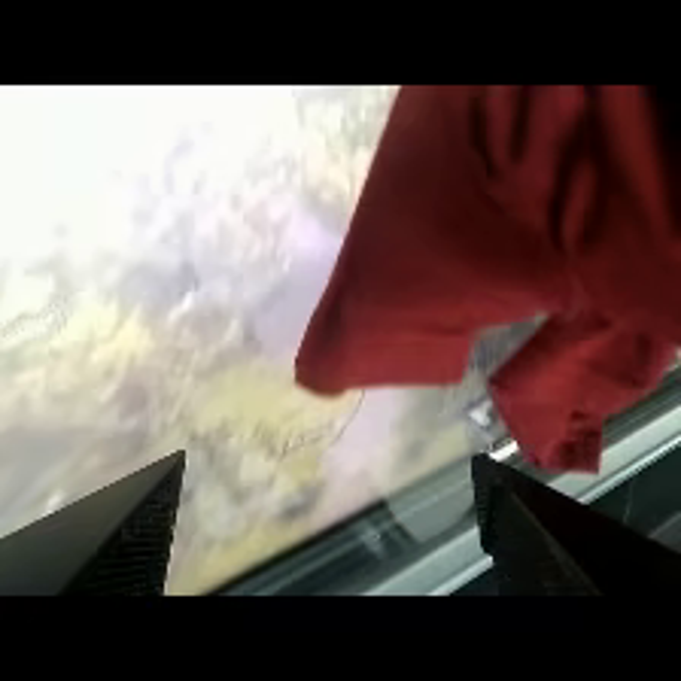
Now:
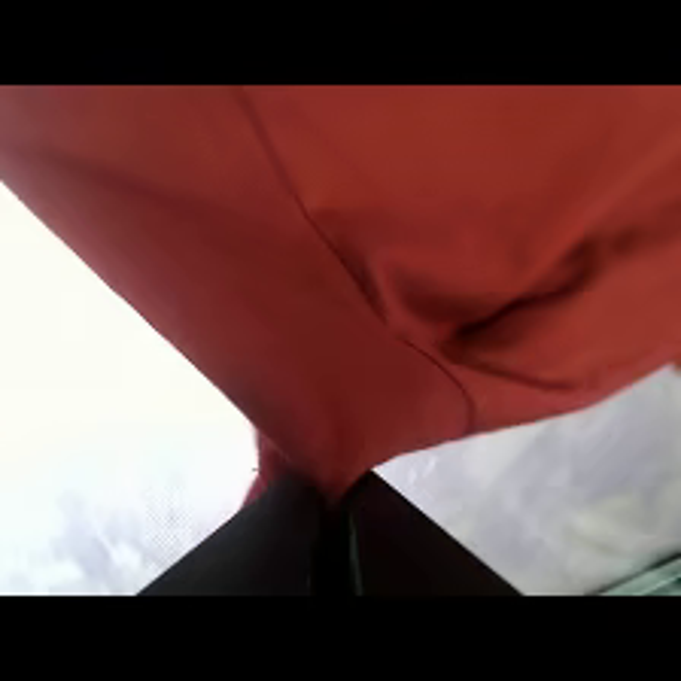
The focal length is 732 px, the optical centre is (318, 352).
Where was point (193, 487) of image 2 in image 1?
[30, 386]
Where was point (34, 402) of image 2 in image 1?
out of view
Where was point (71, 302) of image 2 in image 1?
out of view
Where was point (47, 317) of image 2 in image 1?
out of view
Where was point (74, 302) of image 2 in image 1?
out of view
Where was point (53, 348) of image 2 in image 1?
out of view
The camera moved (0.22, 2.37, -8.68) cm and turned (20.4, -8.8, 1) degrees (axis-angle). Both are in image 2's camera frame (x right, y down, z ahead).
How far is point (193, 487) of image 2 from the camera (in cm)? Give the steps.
Same point in image 1: (30, 386)
Lens distortion: small
Corrected for the turn = (30, 386) rotated by (-20.4, 8.8, -1) degrees = (139, 660)
Parallax in y = 660 - 487 = 173 px
Pixels from centre = 660 - 352 = 308 px
Depth = (focal length · move down - pixels from centre · move ahead) / parallax = (732 · 2.37 - 308 · (-8.68)) / 173 = (1734.84 - (-2673.44)) / 173 = 4408.28 / 173 = 25.5 cm
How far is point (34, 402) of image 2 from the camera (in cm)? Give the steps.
Same point in image 1: out of view, so can't triangulate
Estimated depth ≈ 22.3 cm
